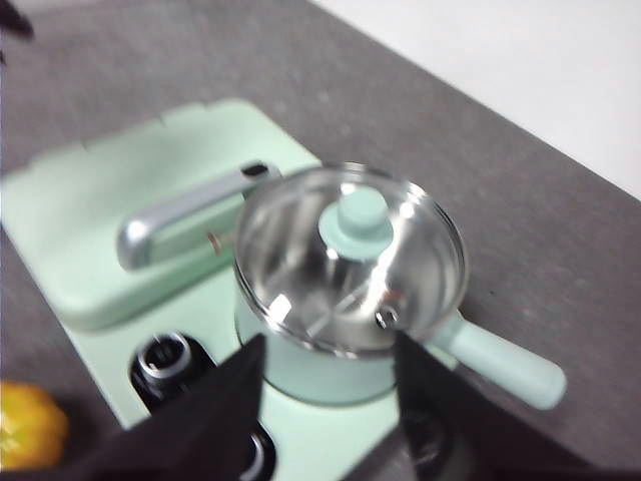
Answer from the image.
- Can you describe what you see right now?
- A mint-green pot with a shiny lid sits on a mint-green, stove-like base on a dark surface, with a yellow-orange object at the lower left and black gripper fingers in the foreground.
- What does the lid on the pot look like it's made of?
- Shiny metal
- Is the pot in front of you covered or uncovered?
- Covered
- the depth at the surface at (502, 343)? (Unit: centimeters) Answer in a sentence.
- That's 30.1 cm.
